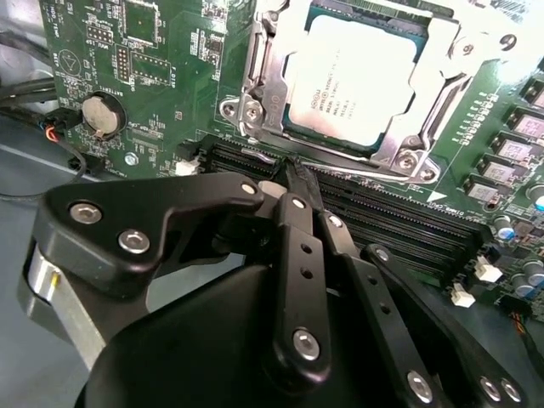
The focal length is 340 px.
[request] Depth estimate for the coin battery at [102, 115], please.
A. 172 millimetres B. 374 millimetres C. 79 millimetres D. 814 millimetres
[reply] A
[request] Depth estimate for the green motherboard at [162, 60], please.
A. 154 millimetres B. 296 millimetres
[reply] A
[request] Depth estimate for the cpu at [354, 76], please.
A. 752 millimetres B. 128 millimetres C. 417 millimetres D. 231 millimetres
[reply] B
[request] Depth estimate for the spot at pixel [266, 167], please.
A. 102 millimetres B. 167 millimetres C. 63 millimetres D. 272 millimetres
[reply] B
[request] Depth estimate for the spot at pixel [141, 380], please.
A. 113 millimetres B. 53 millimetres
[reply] B
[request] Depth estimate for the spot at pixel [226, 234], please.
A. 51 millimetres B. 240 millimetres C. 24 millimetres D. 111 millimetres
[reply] D
